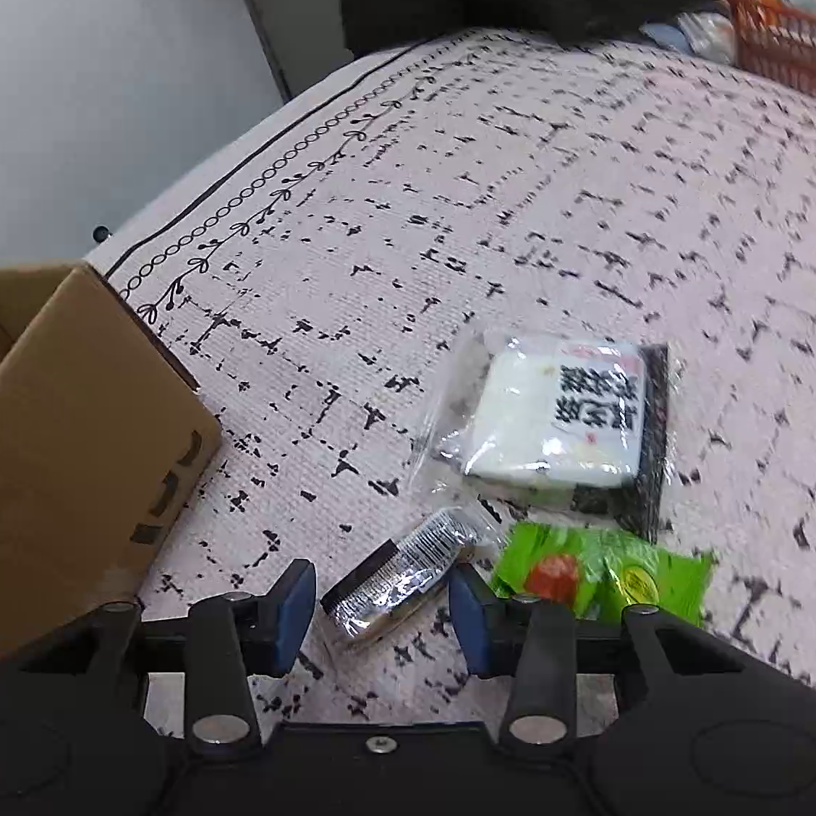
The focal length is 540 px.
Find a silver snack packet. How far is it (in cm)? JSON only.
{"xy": [401, 582], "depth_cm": 14.6}
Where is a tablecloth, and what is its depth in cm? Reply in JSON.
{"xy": [582, 221], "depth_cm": 21.8}
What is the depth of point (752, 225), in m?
0.193
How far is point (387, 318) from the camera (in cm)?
21.9
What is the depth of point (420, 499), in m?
0.173
